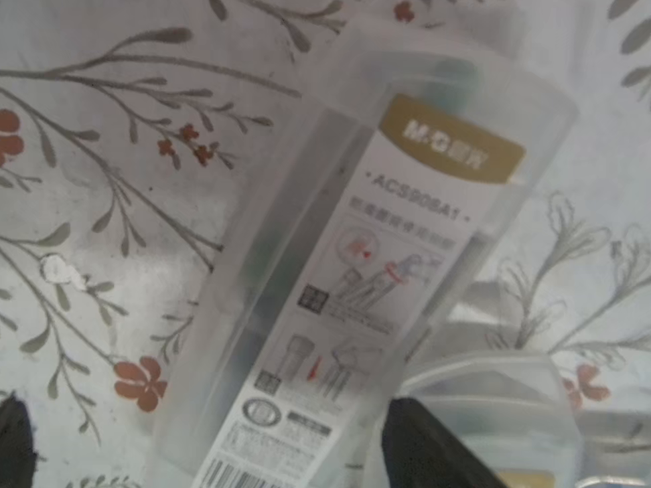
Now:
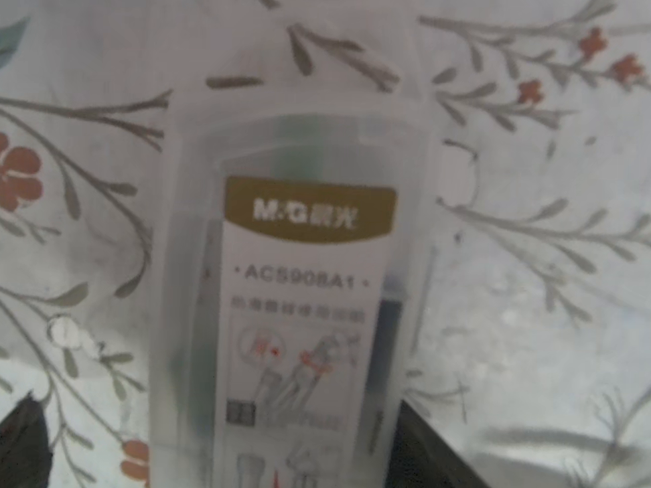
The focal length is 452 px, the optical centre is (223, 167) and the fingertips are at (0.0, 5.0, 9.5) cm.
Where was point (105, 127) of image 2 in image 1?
[68, 84]
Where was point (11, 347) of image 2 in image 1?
[11, 289]
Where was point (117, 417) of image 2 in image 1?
[107, 342]
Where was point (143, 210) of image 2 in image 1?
[107, 152]
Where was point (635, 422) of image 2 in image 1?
[539, 292]
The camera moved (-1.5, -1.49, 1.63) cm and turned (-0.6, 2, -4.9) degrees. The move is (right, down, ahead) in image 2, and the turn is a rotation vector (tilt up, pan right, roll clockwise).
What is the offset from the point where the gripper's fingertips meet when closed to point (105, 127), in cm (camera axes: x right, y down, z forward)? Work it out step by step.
Match in image 1: (68, 84)
Lens distortion: small
With the camera's turn undone = (68, 84) rotated by (0.6, -2, 4.9) degrees = (58, 64)
Disparity in y = 64 - 127 = -63 px
Pixels from centre = 64 - 167 = -103 px
Depth = (focal length × move down - pixels from centre × move ahead) / disparity = (452 × (-1.49) - (-103) × 1.63) / (-63) = (-673.48 - (-167.89)) / (-63) = -505.59 / (-63) = 8.0 cm
Right of the camera = (x - centre x) × depth / focal length = (105 - 223) × 8.0 / 452 = -2.1 cm
Down from the camera = (y - centre y) × depth / focal length = (127 - 167) × 8.0 / 452 = -0.7 cm
From the fingertips = (right, down, depth) - fingertips = (-2.1, -0.7, 8.0) - (0.0, 5.0, 9.5) = (-2.1, -5.7, -1.5) cm
Between the fingers? no
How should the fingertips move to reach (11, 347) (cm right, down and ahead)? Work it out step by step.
Match in image 1: (11, 289)
Lens distortion: small
With the camera's turn undone = (11, 289) rotated by (0.6, -2, 4.9) degrees = (-18, 267)
Disparity in y = 267 - 347 = -80 px
Pixels from centre = 267 - 167 = 100 px
Depth = (focal length × move down - pixels from centre × move ahead) / disparity = (452 × (-1.49) - 100 × 1.63) / (-80) = (-673.48 - 163) / (-80) = -836.48 / (-80) = 10.5 cm
Right of the camera ≈ -4.9 cm
Down from the camera ≈ 3.9 cm
From the fingertips = (right, down, depth) - fingertips = (-4.9, 3.9, 10.5) - (0.0, 5.0, 9.5) = (-4.9, -1.1, 1.0) cm
Between the fingers? maybe
